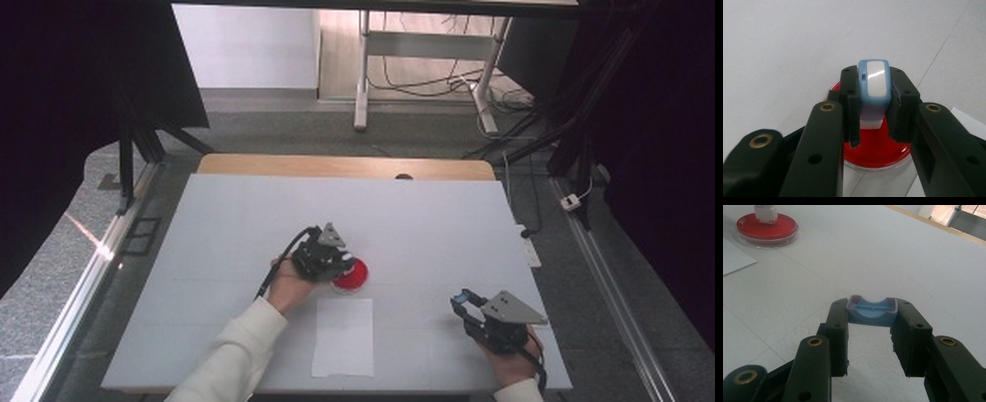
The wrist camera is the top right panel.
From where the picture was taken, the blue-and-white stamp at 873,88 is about 9.4 cm away.
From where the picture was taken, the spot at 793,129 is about 14.3 cm away.
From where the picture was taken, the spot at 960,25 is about 18.9 cm away.
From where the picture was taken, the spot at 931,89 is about 15.6 cm away.
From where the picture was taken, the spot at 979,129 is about 14.0 cm away.
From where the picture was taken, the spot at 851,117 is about 8.6 cm away.
